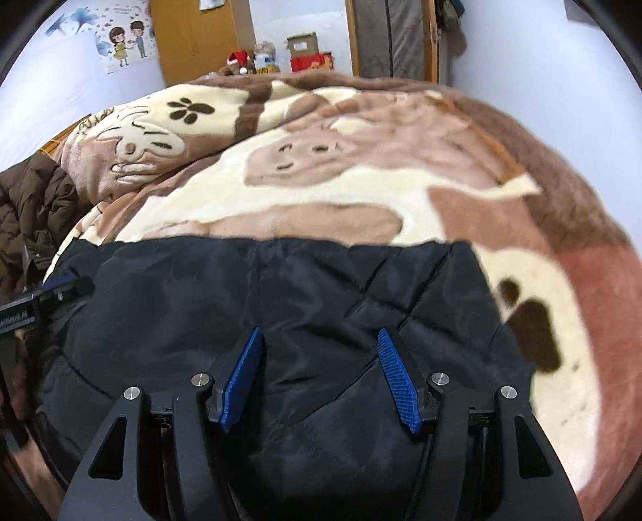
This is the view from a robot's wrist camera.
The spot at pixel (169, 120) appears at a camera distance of 0.447 metres.
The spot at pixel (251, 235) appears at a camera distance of 0.294 metres.
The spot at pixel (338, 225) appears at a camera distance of 0.283 metres.
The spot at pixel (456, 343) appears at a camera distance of 0.117 metres.
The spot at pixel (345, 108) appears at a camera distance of 0.577 metres.
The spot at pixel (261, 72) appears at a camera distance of 1.668 metres.
